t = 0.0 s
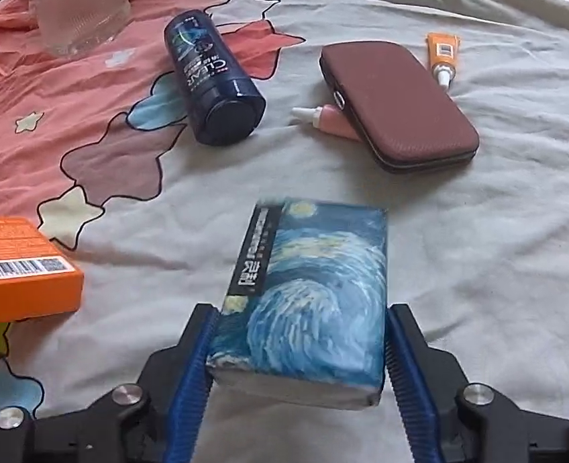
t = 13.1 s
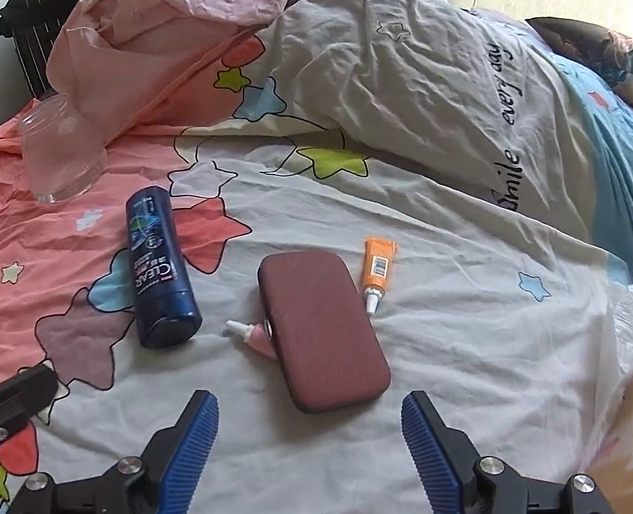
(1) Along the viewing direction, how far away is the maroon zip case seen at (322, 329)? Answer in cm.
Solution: 19.1 centimeters
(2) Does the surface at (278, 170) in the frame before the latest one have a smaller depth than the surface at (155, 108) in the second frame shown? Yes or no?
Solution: yes
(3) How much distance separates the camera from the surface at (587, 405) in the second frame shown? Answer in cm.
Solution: 17.6 centimeters
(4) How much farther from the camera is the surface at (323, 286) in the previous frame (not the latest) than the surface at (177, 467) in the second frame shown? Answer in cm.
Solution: 4.1 centimeters
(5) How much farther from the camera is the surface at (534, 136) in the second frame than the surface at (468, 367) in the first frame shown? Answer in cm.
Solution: 13.5 centimeters
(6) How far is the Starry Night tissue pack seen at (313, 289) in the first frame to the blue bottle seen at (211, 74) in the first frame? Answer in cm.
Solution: 16.6 centimeters
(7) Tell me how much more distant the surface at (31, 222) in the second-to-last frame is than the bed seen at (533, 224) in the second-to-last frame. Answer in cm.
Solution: 6.4 centimeters
